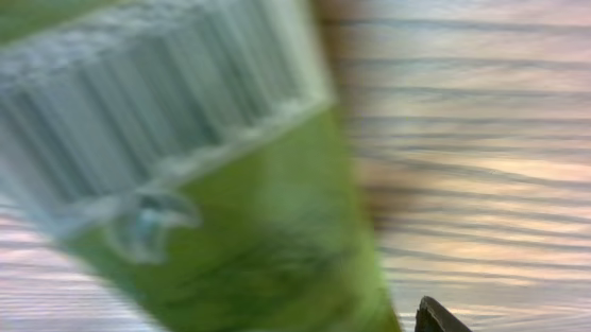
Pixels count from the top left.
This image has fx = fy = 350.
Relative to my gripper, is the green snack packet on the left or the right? left
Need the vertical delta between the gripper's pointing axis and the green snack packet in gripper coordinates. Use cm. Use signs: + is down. -4.3
